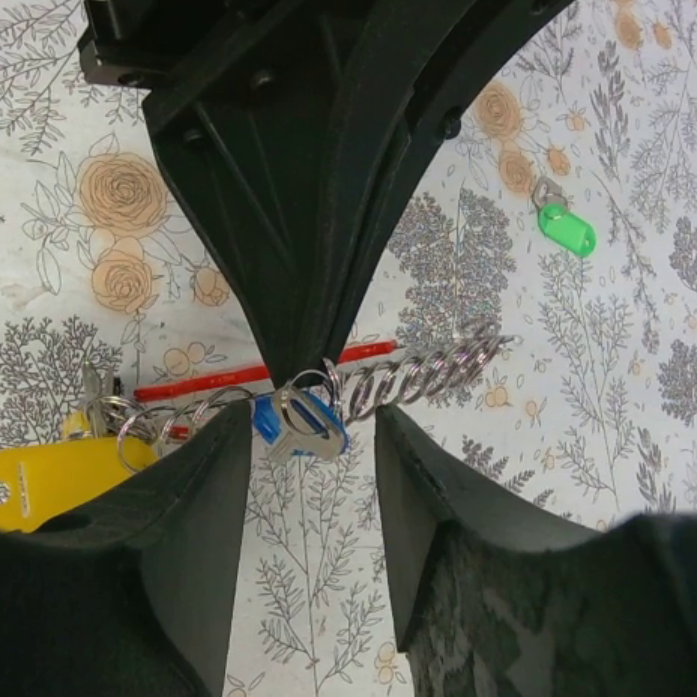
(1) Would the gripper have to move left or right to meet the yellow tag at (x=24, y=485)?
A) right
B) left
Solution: B
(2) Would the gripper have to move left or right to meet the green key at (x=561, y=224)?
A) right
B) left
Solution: A
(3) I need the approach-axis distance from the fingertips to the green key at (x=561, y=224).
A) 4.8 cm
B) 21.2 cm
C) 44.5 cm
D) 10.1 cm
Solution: B
